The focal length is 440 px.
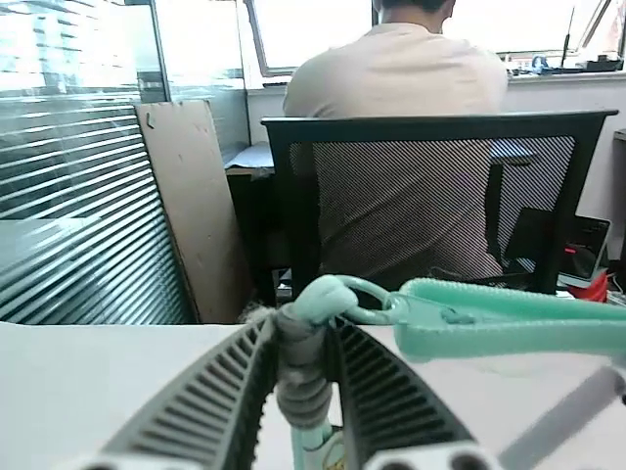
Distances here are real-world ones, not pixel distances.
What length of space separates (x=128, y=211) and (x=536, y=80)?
1956mm

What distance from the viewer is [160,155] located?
1.074 m

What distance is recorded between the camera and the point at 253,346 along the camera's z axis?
0.110 meters

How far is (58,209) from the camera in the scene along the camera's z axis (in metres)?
0.815

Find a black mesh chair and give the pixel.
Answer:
[421, 196]

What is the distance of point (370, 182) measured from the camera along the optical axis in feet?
2.360

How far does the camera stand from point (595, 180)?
2035 millimetres

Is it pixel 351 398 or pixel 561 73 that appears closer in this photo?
pixel 351 398

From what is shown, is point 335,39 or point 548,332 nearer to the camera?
point 548,332

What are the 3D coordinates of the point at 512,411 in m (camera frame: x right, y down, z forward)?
(0.170, 0.150, 0.380)

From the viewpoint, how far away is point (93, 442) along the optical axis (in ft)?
1.215

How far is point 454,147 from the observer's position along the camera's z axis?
0.656 m

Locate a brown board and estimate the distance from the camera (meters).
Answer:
(197,225), 1.190 meters

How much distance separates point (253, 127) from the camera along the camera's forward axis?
215.3 centimetres

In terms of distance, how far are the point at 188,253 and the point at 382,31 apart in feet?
2.261

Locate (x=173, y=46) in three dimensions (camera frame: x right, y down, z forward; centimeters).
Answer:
(-40.1, -54.0, 126.3)

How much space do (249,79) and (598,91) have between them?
165.7cm

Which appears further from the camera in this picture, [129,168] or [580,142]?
[129,168]

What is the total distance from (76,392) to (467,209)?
23.63 inches
